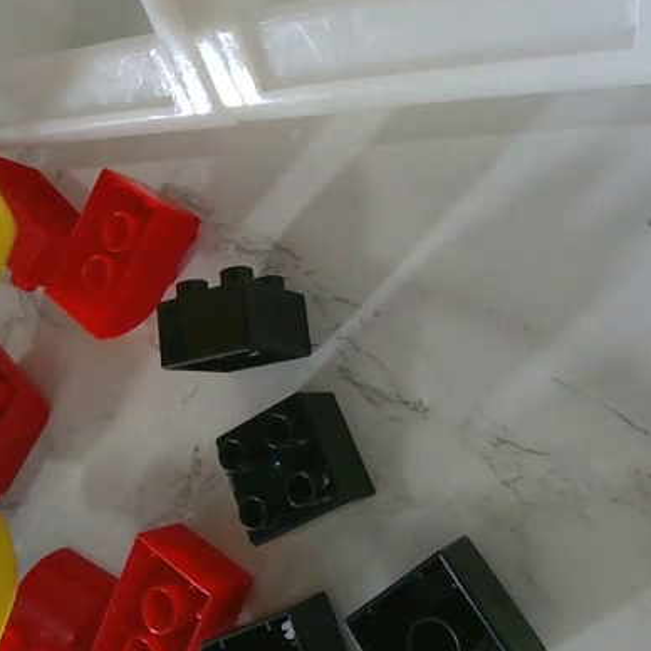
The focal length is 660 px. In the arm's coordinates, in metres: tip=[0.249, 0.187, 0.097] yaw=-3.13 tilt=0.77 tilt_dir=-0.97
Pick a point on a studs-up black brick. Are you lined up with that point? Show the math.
Studs-up black brick: at (292, 465)
Where the gripper would land if lowered vertically: (500, 494)
Offset right in the picture ≈ -0.049 m
Offset up in the picture ≈ 0.007 m
Picture right, in the arm's axes = (cos(yaw), sin(yaw)) = (cos(-3.13), sin(-3.13)) = (-1.000, -0.012)
Picture up, in the arm's axes = (-sin(yaw), cos(yaw)) = (0.012, -1.000)
Move = offset right × picture right + offset up × picture up = -0.049 × (-1.000, -0.012) + 0.007 × (0.012, -1.000) = (0.049, -0.006) m
New position = tip + move = (0.249, 0.187) + (0.049, -0.006) = (0.298, 0.181) m
Length of the move = √(0.049² + (-0.006)²) = 0.049 m
Lined up (within 0.02 m)? 0.049 ≥ 0.02, so no
